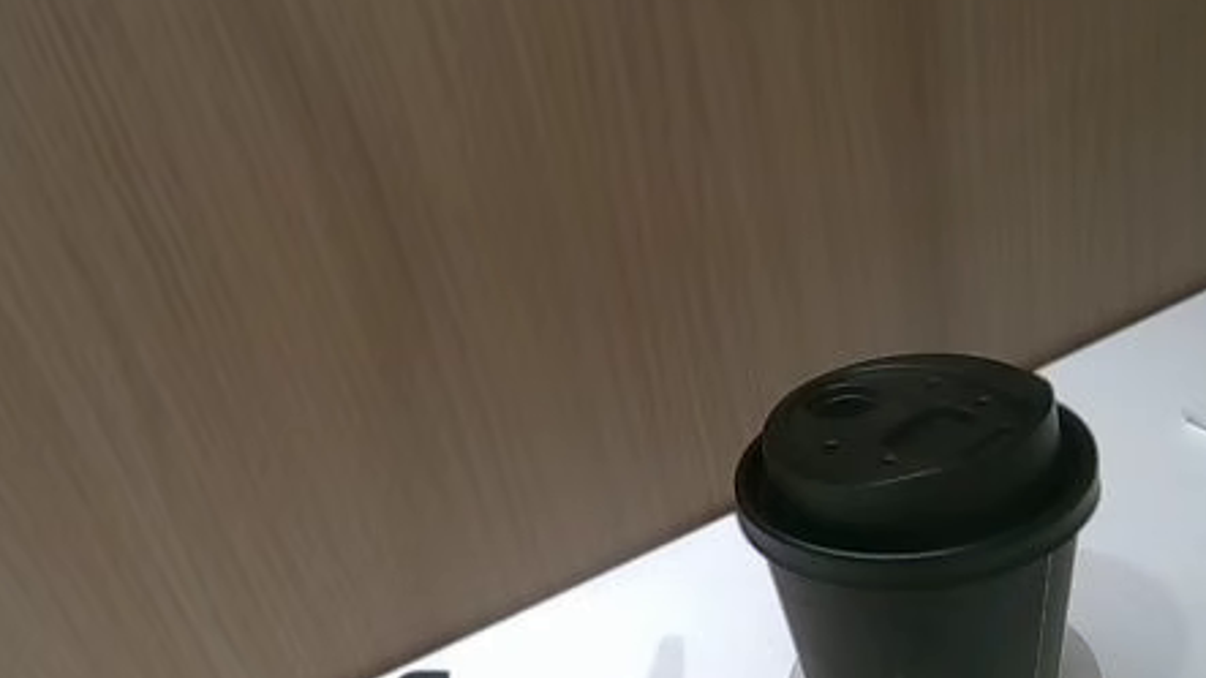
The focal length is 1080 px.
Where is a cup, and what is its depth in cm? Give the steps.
Pixel: (913, 491)
Opposite edges: (774, 579), (1075, 547)
Apparent size = √((1075 - 774)² + (579 - 547)²) = 303 px
Physical size ≈ 6.7 cm
Distance from the camera = focal length · physical size / apparent size = 1080 · 6.7 / 303 = 23.9 cm
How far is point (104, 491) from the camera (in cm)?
33.8
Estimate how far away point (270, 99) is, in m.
0.315
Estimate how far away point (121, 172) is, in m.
0.304
